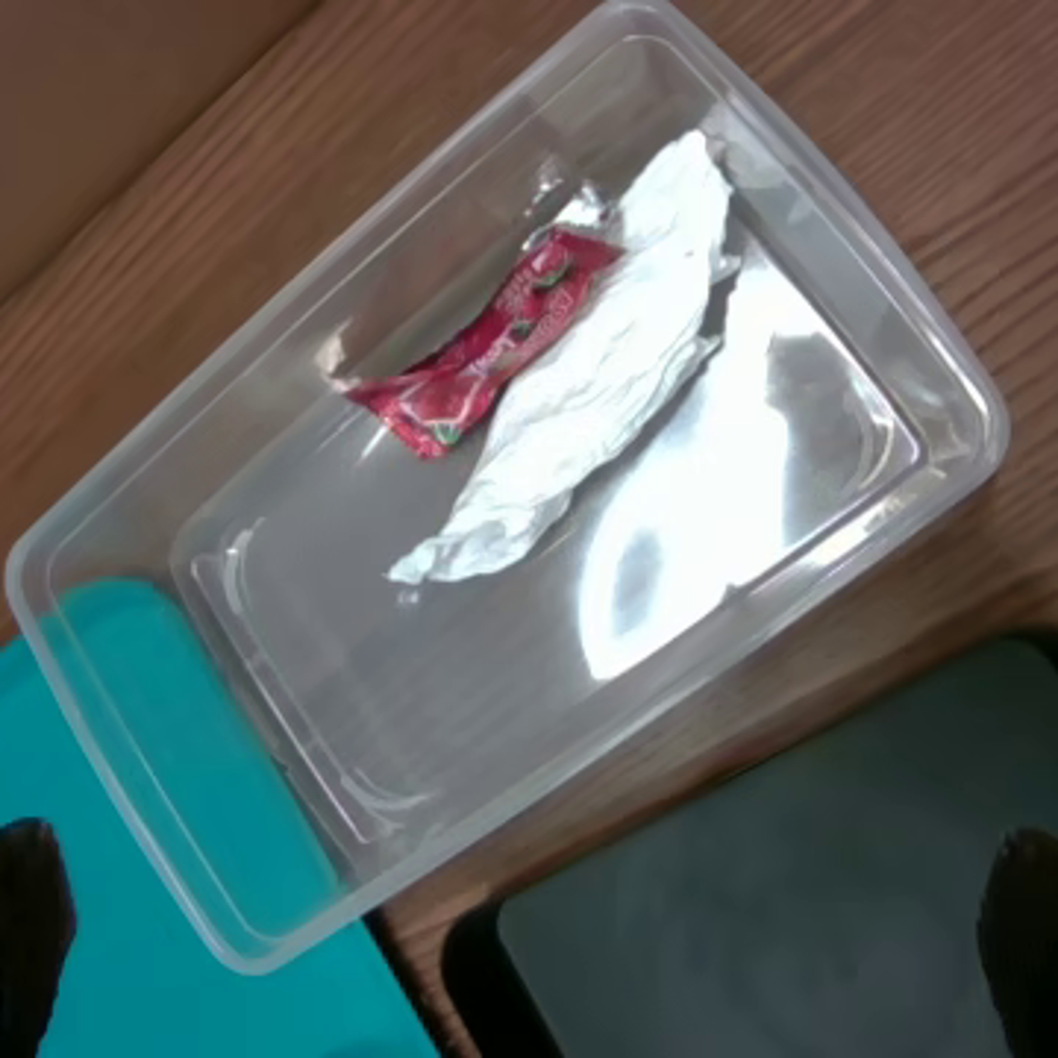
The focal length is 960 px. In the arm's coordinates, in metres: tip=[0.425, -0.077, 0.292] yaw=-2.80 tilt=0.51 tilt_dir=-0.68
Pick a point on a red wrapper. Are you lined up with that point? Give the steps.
Red wrapper: pixel (433, 401)
Spot straight below the gripper: (732, 612)
Offset right in the picture ≈ -0.117 m
Offset up in the picture ≈ 0.084 m
Picture right, in the arm's axes = (cos(yaw), sin(yaw)) = (cos(-2.80), sin(-2.80)) = (-0.942, -0.335)
Picture up, in the arm's axes = (-sin(yaw), cos(yaw)) = (0.335, -0.942)
Move = offset right * picture right + offset up * picture up = -0.117 * (-0.942, -0.335) + 0.084 * (0.335, -0.942) = (0.138, -0.040) m
New position = tip + move = (0.425, -0.077) + (0.138, -0.040) = (0.563, -0.117) m
Length of the move = sqrt(0.138^2 + (-0.040)^2) = 0.144 m
Lined up (within 0.02 m)? 0.144 >= 0.02, so no
